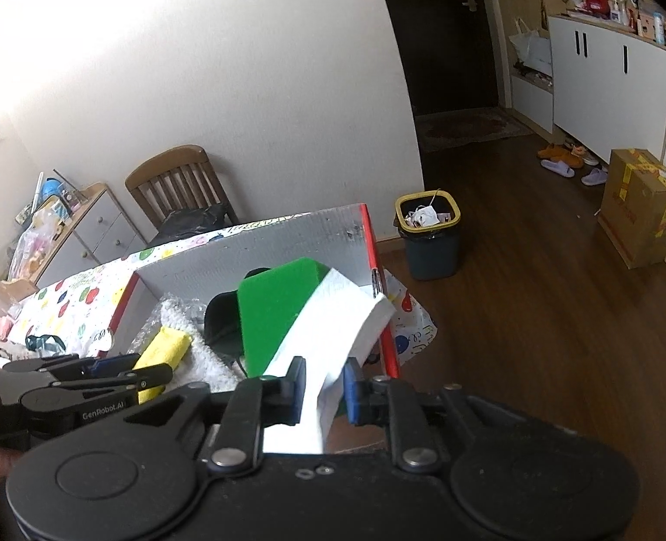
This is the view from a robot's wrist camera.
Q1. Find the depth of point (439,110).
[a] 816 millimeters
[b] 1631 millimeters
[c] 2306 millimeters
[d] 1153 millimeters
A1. [c] 2306 millimeters

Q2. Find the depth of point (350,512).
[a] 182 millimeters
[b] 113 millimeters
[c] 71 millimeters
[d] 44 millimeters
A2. [d] 44 millimeters

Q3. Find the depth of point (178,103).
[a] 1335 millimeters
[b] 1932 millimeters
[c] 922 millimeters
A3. [c] 922 millimeters

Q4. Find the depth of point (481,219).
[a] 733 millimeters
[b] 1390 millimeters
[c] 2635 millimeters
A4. [b] 1390 millimeters

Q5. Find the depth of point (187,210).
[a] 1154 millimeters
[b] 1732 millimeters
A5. [a] 1154 millimeters

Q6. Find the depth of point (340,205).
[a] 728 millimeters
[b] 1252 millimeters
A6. [b] 1252 millimeters

